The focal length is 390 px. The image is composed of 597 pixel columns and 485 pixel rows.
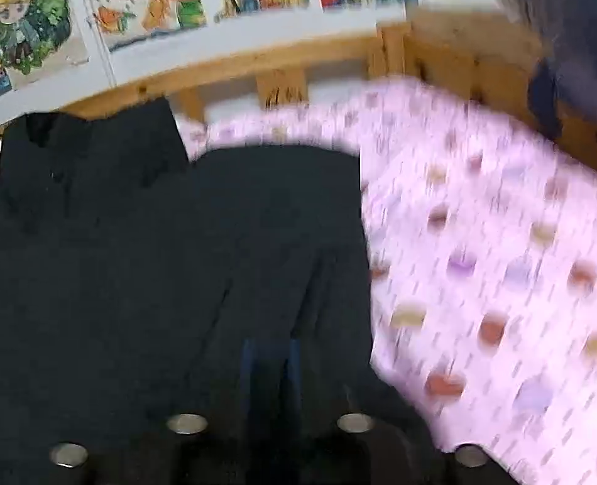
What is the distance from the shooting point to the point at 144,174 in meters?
0.333

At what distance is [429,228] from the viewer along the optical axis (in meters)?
0.255

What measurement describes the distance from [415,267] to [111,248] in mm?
209

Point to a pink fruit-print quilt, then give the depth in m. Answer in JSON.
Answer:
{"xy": [543, 278], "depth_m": 0.186}

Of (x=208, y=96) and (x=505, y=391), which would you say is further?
(x=208, y=96)

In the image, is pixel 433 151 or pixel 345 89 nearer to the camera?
pixel 433 151

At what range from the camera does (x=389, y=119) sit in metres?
0.382

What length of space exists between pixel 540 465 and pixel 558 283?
0.103m

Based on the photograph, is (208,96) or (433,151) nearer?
(433,151)

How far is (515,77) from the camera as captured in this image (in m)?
0.457

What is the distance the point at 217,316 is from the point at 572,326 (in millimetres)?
186

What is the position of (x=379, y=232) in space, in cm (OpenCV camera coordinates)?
(5.6, -0.7, 26.7)

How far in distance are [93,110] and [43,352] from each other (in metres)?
0.837

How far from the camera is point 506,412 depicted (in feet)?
0.456

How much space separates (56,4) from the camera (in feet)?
2.275

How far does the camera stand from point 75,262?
0.821 ft

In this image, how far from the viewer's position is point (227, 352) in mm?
179

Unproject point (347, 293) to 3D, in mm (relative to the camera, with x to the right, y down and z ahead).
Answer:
(26, 26, 201)
